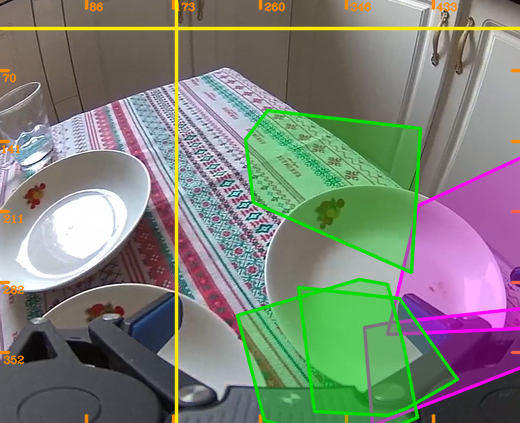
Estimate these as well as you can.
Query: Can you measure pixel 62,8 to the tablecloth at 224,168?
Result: That's roughly 78.0 centimetres.
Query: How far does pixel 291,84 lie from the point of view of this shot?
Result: Approximately 121.4 centimetres.
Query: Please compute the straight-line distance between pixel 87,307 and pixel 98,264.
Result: 3.5 centimetres
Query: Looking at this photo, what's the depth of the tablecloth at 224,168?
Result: It's roughly 35.2 centimetres from the lens.
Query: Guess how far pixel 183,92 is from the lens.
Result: Approximately 49.8 centimetres.
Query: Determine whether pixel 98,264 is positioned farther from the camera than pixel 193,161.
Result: no
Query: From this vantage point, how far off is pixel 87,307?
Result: Somewhere near 20.4 centimetres.
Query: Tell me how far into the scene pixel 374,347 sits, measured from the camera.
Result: That's 20.3 centimetres.
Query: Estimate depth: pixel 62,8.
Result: Approximately 65.3 centimetres.
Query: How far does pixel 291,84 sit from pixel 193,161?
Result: Estimated: 97.5 centimetres.
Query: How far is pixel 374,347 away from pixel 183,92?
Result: Roughly 45.6 centimetres in a straight line.
